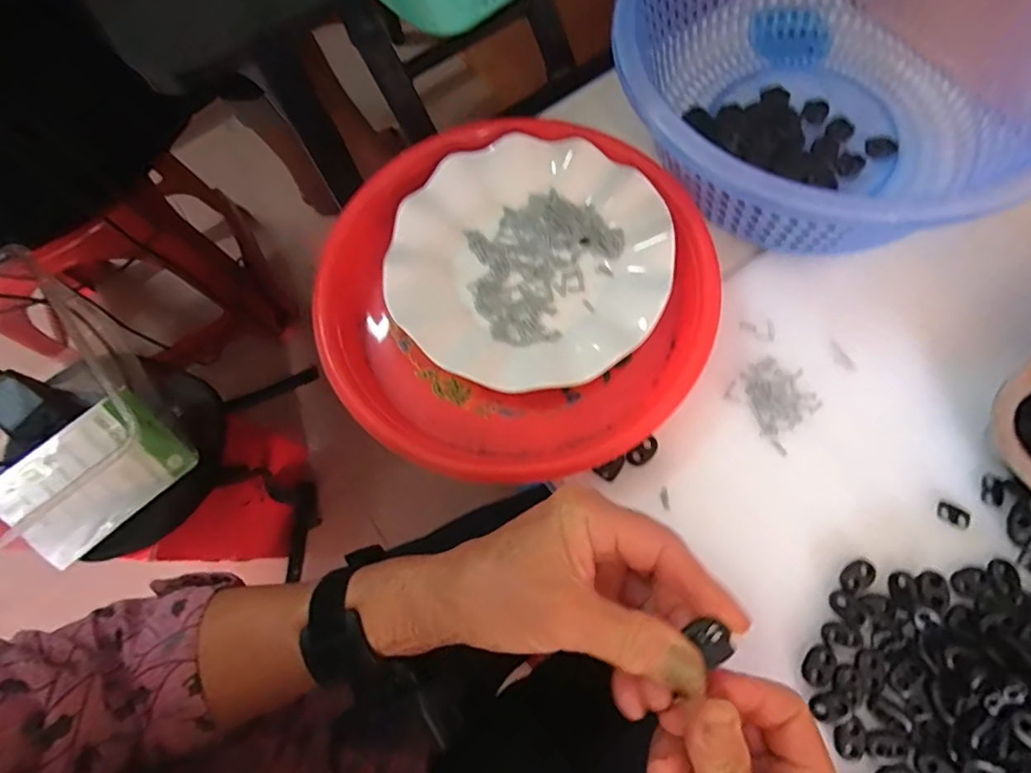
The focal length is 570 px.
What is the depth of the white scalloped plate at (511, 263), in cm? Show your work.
Edges: (382, 263), (674, 263)
Actual size ≈ 19.6 cm
Apparent size = 674 - 382 = 292 px
Distance from the camera = focal length * actual size / apparent size = 570 * 19.6 / 292 = 38.3 cm
